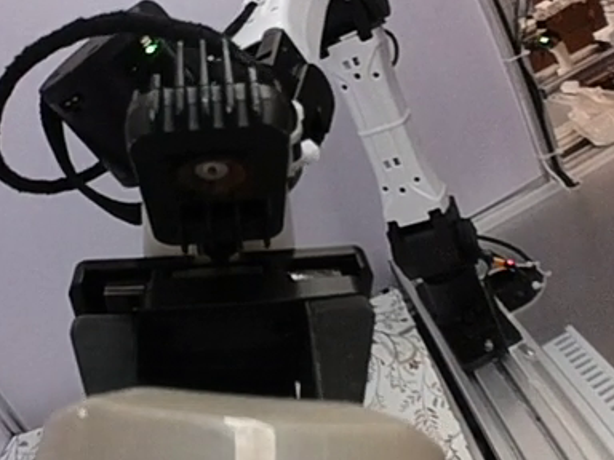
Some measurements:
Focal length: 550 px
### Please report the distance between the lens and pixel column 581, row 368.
45.8cm

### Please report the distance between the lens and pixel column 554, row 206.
72.4cm

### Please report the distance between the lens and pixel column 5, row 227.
76.0cm

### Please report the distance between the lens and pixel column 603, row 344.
46.6cm

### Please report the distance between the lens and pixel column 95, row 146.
20.9cm

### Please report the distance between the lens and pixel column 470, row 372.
53.6cm

